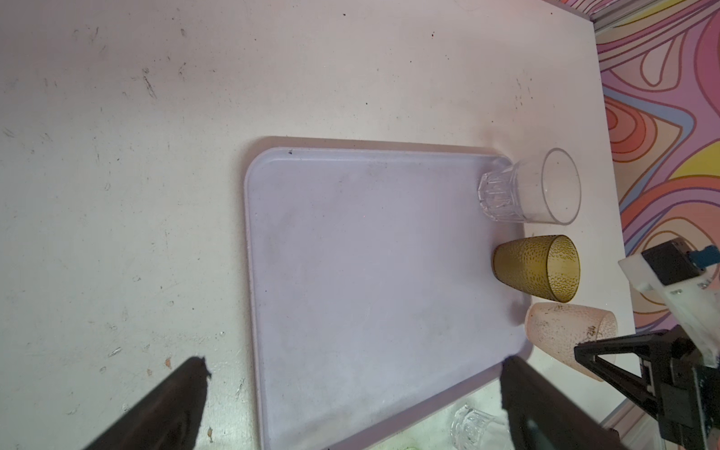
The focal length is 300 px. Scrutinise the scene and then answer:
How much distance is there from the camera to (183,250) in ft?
0.764

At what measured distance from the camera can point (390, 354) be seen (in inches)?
12.99

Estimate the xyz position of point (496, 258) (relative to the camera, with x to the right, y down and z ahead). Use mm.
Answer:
(182, 40, 418)

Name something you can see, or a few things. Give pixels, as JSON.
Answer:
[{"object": "clear glass", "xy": [523, 190]}, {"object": "olive glass", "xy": [531, 266]}]

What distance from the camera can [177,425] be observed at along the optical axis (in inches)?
3.29

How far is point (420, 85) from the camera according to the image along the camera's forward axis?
1.206ft

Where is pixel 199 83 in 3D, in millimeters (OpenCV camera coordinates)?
(-133, -110, 240)

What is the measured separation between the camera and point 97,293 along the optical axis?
0.207 metres

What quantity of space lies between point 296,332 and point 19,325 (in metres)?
0.182

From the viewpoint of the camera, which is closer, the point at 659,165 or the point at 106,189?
the point at 106,189

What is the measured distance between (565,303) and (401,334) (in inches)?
8.43

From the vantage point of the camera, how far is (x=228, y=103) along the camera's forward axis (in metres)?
0.251

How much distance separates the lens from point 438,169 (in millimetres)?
375

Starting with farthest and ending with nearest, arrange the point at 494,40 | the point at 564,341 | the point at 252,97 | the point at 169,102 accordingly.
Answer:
the point at 494,40
the point at 564,341
the point at 252,97
the point at 169,102

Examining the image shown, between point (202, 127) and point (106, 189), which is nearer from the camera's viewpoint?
point (106, 189)

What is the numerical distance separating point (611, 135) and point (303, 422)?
808mm

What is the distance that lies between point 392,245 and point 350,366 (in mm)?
121

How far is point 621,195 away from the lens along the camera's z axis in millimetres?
679
